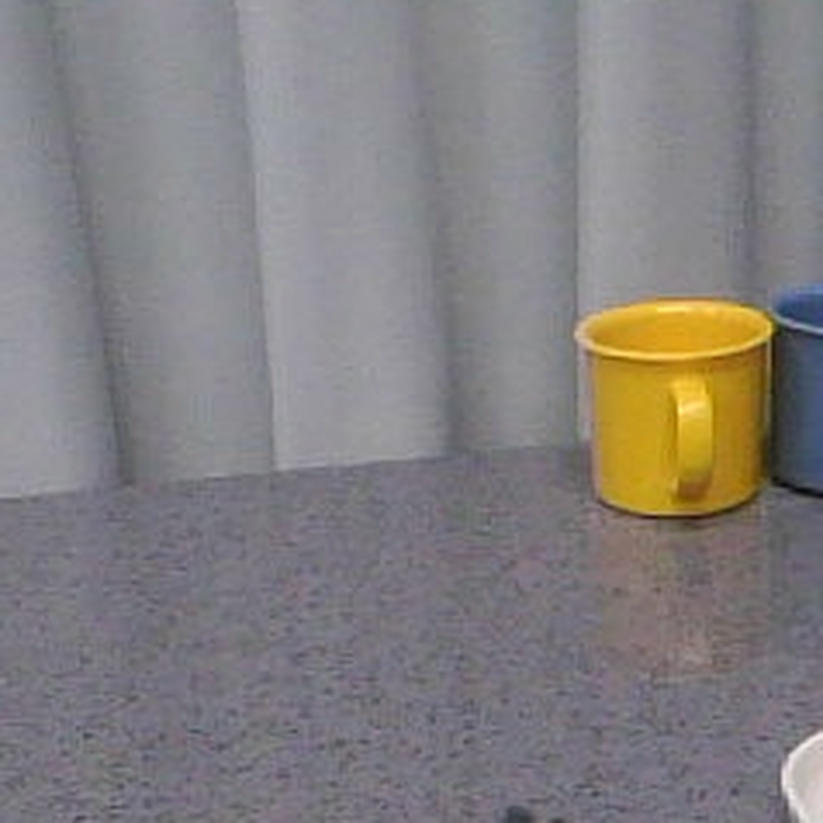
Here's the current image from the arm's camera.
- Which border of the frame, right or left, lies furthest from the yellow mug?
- left
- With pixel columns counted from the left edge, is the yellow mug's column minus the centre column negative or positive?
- positive
